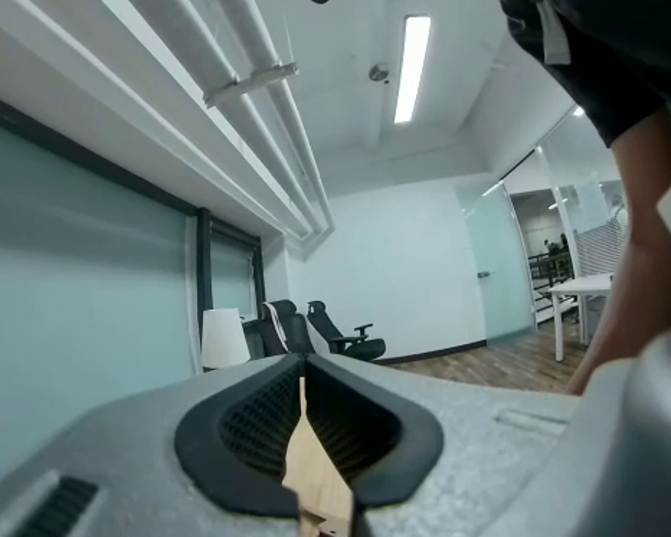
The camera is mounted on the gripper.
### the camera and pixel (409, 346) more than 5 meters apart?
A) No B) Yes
A

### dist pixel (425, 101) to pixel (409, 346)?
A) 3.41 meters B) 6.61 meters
A

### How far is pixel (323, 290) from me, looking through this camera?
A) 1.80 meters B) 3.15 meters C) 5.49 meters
B

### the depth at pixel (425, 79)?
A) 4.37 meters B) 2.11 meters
B

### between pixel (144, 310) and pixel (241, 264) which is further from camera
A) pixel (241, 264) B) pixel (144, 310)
A

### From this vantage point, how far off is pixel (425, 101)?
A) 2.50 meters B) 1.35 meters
A

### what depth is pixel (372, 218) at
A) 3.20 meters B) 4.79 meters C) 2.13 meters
A

